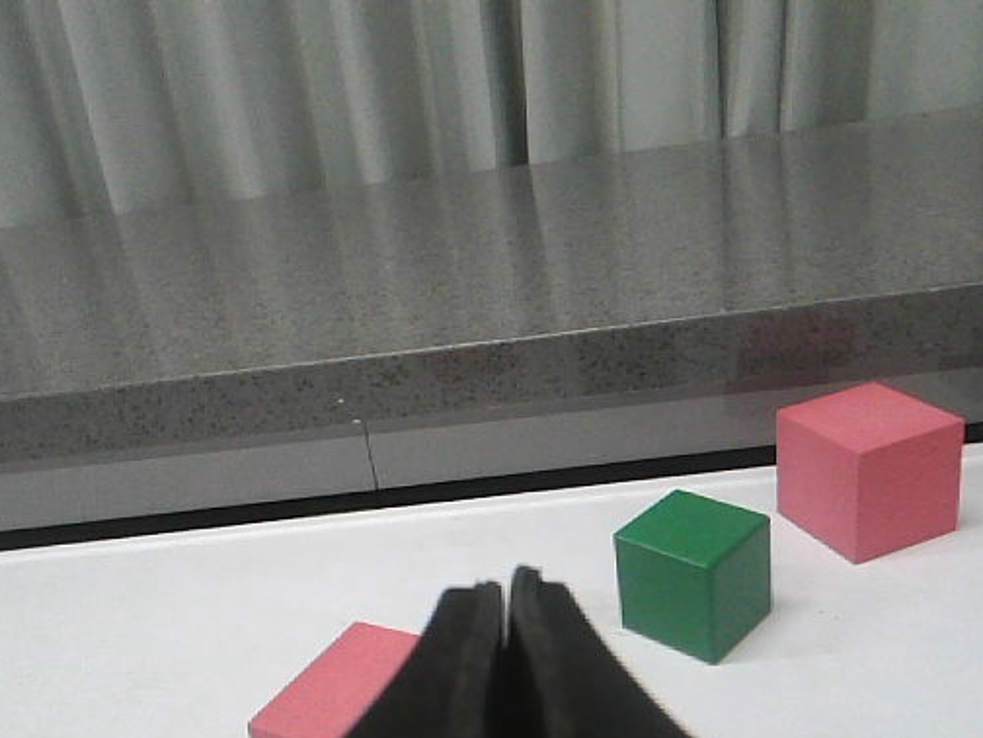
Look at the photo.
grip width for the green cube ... 6.5 centimeters
